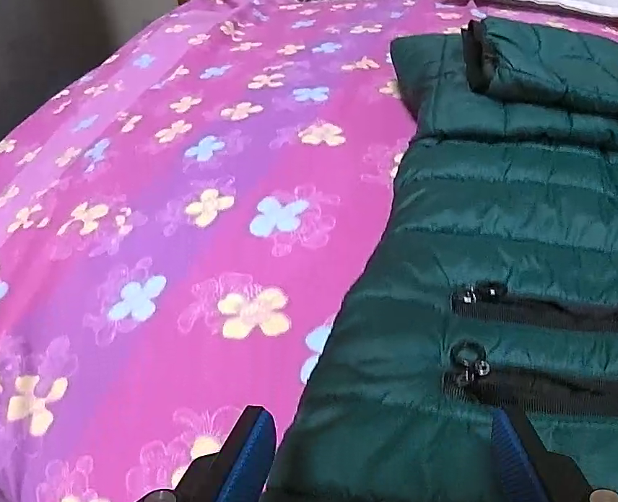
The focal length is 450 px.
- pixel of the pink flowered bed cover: (154, 191)
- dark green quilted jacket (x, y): (588, 278)
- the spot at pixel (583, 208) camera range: 204 millimeters
